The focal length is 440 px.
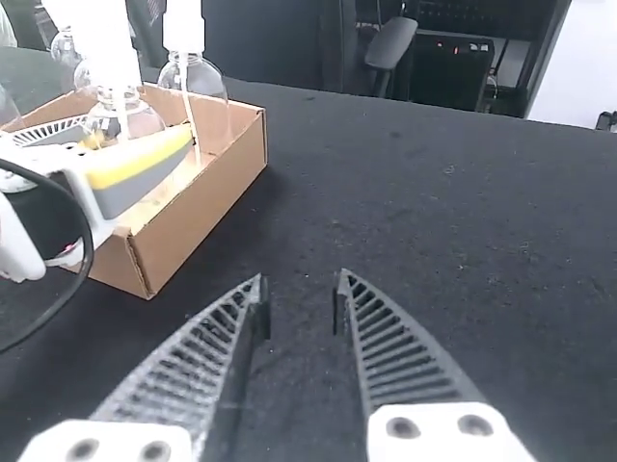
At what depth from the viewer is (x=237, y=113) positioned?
0.973 ft

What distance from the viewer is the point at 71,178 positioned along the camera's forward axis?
6.99 inches

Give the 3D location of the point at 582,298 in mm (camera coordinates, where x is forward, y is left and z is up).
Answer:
(242, -155, -40)

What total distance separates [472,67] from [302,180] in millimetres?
882

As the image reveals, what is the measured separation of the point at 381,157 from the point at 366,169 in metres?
0.021

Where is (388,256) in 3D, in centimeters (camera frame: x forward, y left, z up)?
(26.8, -5.3, -1.9)

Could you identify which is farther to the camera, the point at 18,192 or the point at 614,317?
the point at 614,317

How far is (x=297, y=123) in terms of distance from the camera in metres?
0.391

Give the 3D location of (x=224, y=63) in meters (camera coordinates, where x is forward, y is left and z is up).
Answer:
(0.658, 0.118, 0.245)

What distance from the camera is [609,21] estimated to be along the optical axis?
3.945 ft

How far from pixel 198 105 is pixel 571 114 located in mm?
1466

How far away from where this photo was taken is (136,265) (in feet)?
0.739

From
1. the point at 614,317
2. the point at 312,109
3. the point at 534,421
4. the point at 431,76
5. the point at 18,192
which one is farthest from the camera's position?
the point at 431,76

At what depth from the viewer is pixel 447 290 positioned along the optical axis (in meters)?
0.248

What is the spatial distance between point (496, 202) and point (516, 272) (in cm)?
6.5

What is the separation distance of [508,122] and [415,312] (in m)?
0.231

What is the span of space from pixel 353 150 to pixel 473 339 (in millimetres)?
184

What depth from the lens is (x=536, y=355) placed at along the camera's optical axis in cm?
21.7

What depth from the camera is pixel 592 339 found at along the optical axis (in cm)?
22.3

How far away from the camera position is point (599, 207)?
29.8cm

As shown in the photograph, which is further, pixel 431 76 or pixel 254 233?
pixel 431 76

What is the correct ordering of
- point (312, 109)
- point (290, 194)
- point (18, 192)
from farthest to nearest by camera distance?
point (312, 109) > point (290, 194) > point (18, 192)
